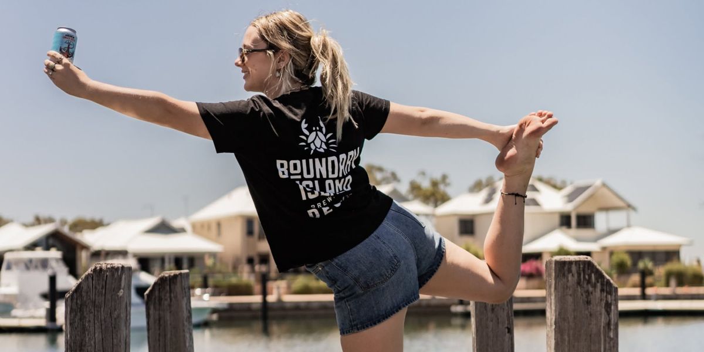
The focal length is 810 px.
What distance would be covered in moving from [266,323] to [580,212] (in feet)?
74.8

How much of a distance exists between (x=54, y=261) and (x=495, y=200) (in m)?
23.8

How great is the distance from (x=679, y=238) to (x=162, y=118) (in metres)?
40.6

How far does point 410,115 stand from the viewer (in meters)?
2.79

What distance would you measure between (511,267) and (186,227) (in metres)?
60.4

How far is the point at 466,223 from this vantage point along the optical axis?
46.3m

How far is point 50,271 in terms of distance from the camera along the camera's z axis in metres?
30.1

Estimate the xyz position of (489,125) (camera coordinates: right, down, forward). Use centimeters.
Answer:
(50, -18, 293)

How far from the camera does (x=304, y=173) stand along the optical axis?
2.53 meters

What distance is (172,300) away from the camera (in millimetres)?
3350

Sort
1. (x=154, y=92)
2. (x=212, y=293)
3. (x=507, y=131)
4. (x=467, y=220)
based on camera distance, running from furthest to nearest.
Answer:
1. (x=467, y=220)
2. (x=212, y=293)
3. (x=507, y=131)
4. (x=154, y=92)

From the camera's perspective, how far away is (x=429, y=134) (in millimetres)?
2871

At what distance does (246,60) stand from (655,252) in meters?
42.0

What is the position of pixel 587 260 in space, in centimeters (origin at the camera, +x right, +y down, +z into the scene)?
(82, 29, 279)

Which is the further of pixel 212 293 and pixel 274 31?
pixel 212 293

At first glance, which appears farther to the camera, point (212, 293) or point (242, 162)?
point (212, 293)

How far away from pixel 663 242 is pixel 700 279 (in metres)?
5.42

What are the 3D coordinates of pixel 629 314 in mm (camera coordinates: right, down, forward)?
(9358, 4654, 27141)

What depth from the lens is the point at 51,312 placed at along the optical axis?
2559 centimetres

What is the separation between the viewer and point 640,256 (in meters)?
41.5

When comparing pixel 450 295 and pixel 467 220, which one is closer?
pixel 450 295

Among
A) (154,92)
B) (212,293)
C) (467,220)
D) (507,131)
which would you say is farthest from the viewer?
(467,220)

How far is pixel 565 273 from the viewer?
2.81 meters
